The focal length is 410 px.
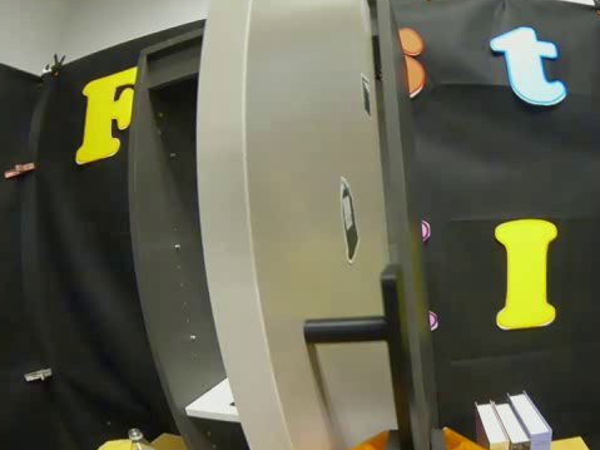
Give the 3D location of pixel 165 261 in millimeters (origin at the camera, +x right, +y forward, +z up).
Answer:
(-209, 609, -58)

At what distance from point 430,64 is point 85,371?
1382mm

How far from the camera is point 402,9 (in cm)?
91.6

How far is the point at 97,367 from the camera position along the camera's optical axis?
1077 mm

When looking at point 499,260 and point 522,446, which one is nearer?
point 522,446

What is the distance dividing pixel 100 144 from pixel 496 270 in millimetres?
1150

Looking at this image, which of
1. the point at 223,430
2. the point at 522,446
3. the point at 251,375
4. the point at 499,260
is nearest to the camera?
the point at 251,375

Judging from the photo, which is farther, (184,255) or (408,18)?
(408,18)

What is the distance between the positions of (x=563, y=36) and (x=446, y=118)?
0.456 m

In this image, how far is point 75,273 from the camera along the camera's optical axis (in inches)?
42.97

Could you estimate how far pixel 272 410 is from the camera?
0.114m

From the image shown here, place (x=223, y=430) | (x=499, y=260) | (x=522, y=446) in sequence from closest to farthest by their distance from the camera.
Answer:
(x=522, y=446) → (x=223, y=430) → (x=499, y=260)

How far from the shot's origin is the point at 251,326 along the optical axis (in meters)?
0.116

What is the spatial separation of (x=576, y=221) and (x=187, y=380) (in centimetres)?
92.0

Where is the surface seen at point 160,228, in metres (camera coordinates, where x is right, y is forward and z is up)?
(-0.215, 0.607, -0.003)

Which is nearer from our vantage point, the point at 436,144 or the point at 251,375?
the point at 251,375

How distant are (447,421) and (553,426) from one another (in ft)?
0.999

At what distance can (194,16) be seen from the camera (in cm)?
110.5

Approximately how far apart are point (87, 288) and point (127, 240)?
0.739 ft

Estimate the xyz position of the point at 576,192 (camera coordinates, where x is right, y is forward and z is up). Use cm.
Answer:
(65.1, 82.0, 10.5)

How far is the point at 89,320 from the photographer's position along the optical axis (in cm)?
108.1

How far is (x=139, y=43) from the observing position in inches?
42.98

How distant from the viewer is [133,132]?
0.557 m
